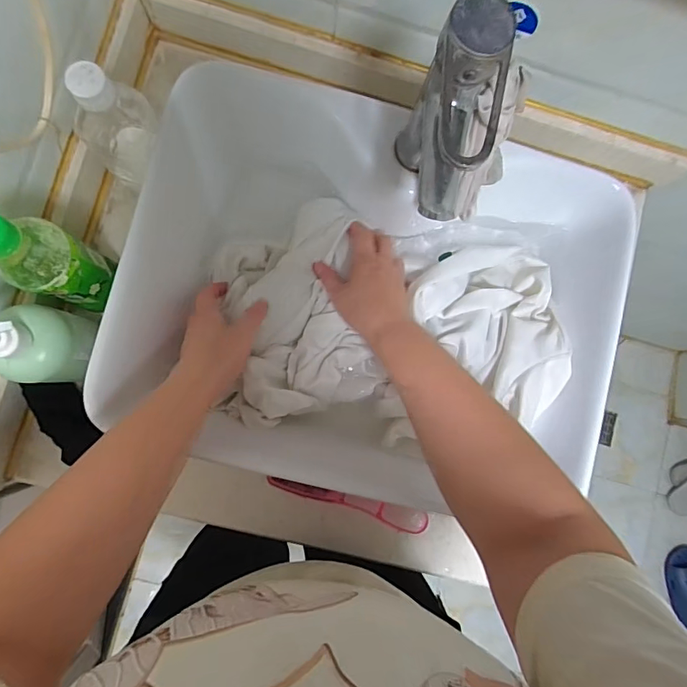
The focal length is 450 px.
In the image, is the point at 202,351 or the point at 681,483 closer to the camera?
the point at 202,351

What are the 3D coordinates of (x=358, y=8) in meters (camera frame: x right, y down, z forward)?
(0.015, -0.348, 0.465)

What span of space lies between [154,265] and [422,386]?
10.86 inches

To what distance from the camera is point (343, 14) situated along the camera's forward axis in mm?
477

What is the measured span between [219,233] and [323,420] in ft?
0.771

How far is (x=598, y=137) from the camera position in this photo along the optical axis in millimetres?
550

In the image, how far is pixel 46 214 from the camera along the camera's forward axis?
0.464 m

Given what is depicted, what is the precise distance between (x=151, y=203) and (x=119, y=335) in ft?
0.419

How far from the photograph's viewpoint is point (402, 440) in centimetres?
47.7

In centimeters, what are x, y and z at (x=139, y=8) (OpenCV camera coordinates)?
(-23.1, -37.9, 50.8)

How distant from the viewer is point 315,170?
486mm

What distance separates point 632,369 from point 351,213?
3.986ft

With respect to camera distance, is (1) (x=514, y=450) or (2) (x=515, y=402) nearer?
(1) (x=514, y=450)

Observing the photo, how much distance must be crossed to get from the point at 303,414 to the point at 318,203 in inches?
9.08

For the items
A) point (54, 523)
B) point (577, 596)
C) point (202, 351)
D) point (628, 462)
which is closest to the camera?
point (577, 596)

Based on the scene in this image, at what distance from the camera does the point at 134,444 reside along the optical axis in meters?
0.327

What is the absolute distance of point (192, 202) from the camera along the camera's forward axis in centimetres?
47.1

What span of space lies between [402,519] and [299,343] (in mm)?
233

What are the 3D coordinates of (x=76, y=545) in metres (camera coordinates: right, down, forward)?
(-0.174, 0.131, 0.292)

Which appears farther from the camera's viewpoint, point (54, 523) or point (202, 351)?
point (202, 351)

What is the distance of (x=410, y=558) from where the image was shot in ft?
1.751

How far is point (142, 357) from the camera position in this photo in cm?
42.2

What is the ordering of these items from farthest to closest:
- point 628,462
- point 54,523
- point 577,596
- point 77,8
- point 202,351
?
point 628,462 → point 77,8 → point 202,351 → point 54,523 → point 577,596
